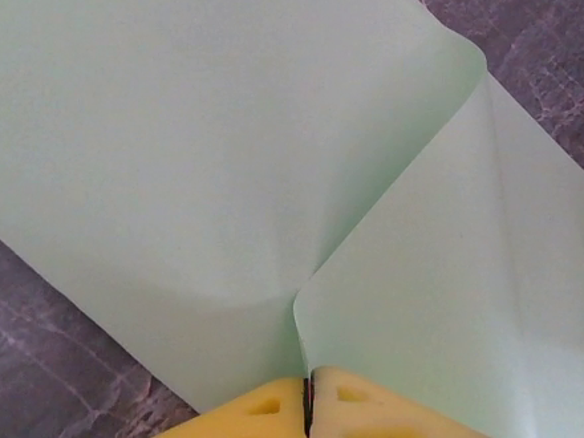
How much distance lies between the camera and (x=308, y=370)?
0.10 metres

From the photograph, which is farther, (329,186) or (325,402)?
(329,186)

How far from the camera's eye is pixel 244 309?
96 millimetres

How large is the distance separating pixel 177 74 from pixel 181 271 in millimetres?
37

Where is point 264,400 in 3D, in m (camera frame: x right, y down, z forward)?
(-0.004, 0.028, 0.082)

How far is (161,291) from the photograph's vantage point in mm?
93

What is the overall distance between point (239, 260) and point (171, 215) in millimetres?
15

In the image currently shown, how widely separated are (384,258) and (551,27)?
75 mm

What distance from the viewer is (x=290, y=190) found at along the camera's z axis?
10.2cm

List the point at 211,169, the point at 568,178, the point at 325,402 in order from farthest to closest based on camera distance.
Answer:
the point at 568,178
the point at 211,169
the point at 325,402

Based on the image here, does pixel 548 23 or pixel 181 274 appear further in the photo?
pixel 548 23

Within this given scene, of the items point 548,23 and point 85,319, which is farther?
point 548,23

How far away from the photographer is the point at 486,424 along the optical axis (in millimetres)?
104

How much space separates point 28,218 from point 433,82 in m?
0.09

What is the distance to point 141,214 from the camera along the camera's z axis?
94mm

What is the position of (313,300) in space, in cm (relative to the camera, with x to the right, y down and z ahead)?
(0.4, 1.5, 10.0)

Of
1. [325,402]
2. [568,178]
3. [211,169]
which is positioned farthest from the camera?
[568,178]

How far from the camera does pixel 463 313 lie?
0.348 ft

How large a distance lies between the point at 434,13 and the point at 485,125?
2.8 cm

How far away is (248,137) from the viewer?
0.10 metres

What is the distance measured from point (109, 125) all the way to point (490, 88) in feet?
0.27

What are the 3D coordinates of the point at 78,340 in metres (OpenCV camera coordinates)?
(-0.036, 0.020, 0.089)

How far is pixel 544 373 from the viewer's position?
110 mm
